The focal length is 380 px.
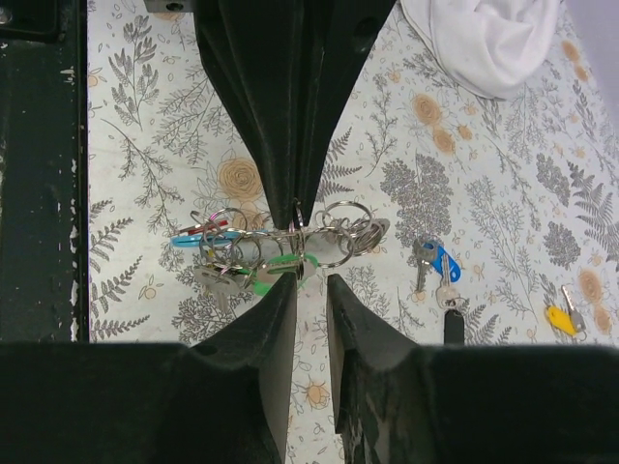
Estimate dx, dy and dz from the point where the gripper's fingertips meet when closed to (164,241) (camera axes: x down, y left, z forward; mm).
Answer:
(-15, 108, 128)

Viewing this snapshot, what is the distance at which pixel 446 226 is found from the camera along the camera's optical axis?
0.385 meters

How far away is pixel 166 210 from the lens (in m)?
0.285

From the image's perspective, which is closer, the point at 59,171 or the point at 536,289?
the point at 59,171

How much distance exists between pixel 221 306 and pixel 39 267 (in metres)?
0.120

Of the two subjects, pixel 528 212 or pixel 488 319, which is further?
pixel 528 212

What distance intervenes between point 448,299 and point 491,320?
2.21 inches

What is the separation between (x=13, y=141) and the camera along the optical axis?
25.8cm

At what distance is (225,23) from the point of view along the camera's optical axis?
0.090 metres

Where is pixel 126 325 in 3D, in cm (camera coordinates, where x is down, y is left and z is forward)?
(6.0, 12.6, 25.3)

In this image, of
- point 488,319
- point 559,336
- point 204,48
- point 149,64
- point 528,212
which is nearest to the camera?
point 204,48

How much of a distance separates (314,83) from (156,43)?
0.277 m

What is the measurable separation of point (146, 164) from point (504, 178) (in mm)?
383

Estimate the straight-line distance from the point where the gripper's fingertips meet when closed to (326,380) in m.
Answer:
0.173

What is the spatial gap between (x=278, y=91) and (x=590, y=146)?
59.0 centimetres

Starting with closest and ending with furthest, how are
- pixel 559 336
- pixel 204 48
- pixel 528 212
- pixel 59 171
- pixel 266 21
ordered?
pixel 266 21 → pixel 204 48 → pixel 59 171 → pixel 559 336 → pixel 528 212

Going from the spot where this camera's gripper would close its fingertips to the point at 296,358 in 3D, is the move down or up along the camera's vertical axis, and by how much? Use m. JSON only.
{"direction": "down", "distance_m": 0.075}

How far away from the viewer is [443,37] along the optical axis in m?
0.443

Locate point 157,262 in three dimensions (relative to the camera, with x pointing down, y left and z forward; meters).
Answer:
(0.019, 0.112, 0.272)

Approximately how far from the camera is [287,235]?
154mm

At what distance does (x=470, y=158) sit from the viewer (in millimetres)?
428

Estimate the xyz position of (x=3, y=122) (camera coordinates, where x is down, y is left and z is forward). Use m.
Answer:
(-0.079, 0.214, 0.259)

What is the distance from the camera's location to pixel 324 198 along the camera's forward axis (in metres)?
0.340

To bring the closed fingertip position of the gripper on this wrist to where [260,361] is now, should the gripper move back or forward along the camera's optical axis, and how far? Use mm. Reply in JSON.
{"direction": "back", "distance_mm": 83}

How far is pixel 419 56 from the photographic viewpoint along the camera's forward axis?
1.456 feet

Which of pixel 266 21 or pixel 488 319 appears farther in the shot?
pixel 488 319

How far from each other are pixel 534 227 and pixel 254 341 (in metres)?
0.446
